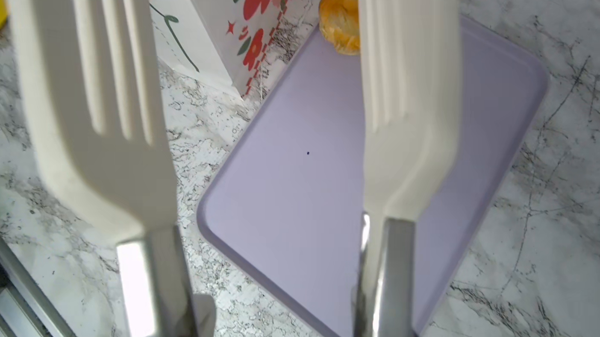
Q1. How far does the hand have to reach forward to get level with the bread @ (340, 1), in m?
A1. About 0.292 metres, forward only.

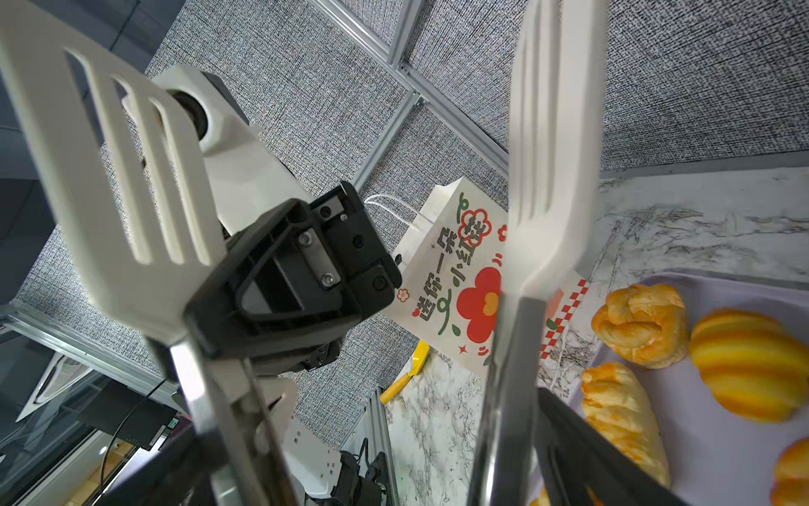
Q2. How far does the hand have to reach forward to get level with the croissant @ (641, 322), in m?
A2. About 0.183 metres, forward only.

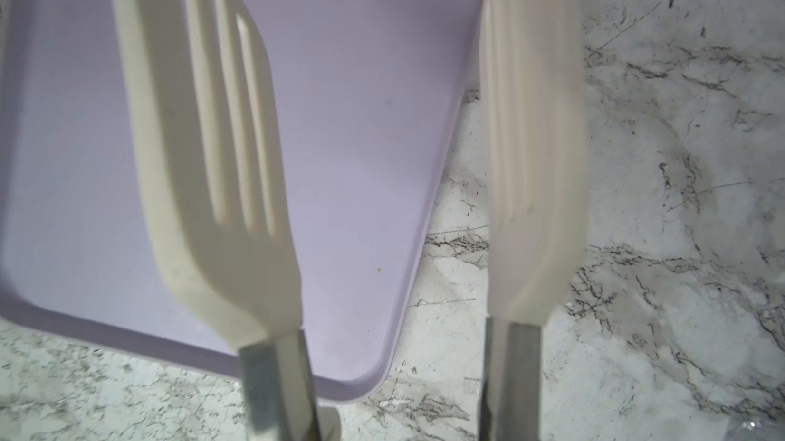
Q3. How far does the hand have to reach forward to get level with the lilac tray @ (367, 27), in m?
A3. About 0.178 metres, forward only.

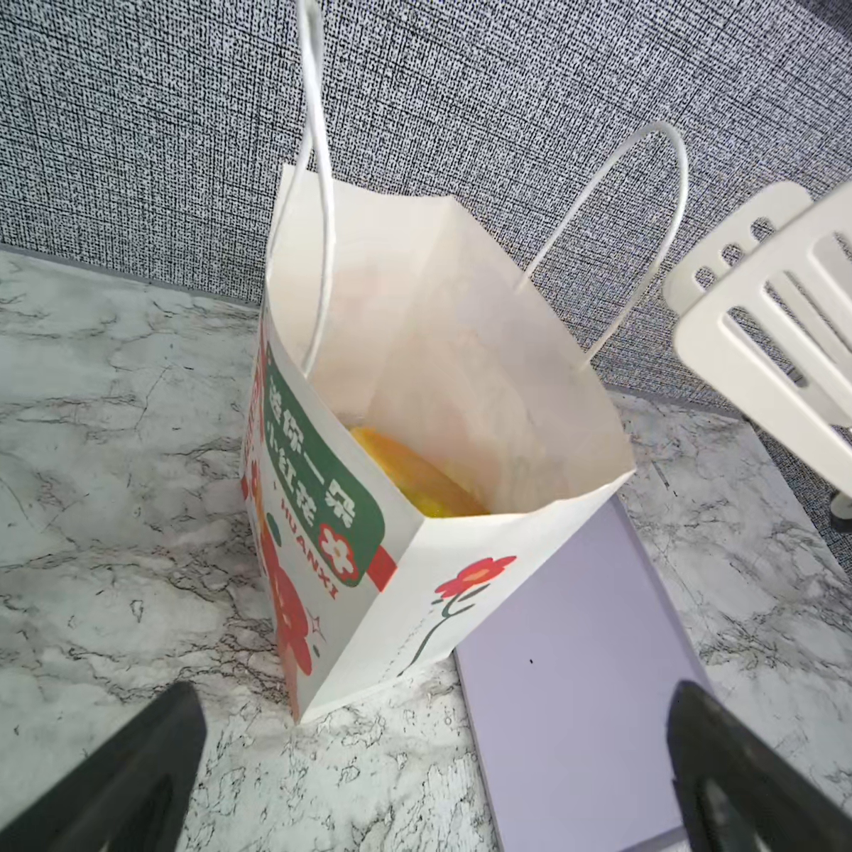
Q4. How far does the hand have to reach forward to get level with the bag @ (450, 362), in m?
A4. About 0.254 metres, forward only.

